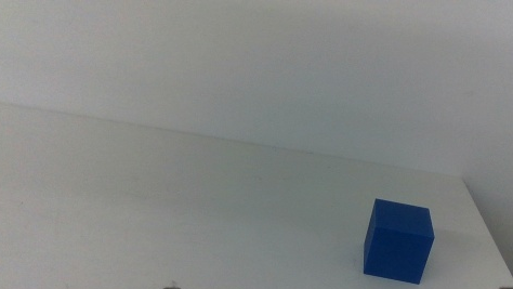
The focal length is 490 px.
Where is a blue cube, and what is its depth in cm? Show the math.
Pixel: (398, 241)
Opposite edges: (392, 279), (406, 204)
Span in the image = sqrt((406 - 392)^2 + (279 - 204)^2) = 76 px
True span: about 6.5 cm
Depth = focal length * true span / span in the image = 490 * 6.5 / 76 = 41.9 cm
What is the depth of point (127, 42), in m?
0.59
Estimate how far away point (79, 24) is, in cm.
58.1
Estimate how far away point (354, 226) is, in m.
0.50
